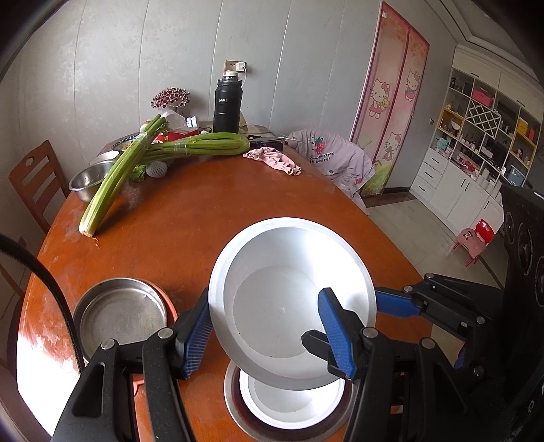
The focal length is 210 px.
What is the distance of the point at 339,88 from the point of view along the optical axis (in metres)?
1.165

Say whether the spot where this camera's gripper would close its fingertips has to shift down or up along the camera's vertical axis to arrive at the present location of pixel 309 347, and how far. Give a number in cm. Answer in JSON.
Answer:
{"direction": "down", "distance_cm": 3.2}

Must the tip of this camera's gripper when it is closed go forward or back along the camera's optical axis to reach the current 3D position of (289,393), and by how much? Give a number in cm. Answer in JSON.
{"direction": "forward", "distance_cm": 6.1}

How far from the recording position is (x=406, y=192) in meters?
2.601

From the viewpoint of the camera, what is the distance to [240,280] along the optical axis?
0.472 ft

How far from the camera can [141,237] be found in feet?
1.152

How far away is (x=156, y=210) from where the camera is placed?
416 mm

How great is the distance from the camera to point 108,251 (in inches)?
12.26

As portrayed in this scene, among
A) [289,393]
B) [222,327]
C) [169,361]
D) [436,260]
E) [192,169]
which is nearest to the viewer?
[169,361]

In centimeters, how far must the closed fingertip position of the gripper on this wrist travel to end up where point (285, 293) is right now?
2.9

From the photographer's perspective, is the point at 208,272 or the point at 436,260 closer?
the point at 208,272

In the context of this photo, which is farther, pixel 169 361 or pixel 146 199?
pixel 146 199

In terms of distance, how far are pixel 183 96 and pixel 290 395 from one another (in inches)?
44.01

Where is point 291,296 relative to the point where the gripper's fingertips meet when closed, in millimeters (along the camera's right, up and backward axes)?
(17, -11, -25)

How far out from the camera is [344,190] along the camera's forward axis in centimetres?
120.2

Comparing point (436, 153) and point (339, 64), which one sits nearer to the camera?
point (339, 64)

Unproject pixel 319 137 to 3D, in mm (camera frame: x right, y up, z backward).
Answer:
(318, 644, -1207)

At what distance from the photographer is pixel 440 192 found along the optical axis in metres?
2.150

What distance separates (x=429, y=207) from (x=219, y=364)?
10.753 feet

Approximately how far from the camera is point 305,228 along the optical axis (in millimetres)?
144

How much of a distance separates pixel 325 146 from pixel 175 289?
50.09 inches

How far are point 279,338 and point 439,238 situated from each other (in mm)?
2779

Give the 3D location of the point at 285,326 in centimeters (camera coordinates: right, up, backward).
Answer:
(1.1, -6.6, -14.3)

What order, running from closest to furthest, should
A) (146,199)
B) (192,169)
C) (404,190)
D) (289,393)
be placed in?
1. (289,393)
2. (146,199)
3. (192,169)
4. (404,190)

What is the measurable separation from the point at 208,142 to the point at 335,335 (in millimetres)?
632

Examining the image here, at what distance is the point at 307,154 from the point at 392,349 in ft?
4.365

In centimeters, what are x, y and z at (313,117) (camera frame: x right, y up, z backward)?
(31.2, 84.9, -128.2)
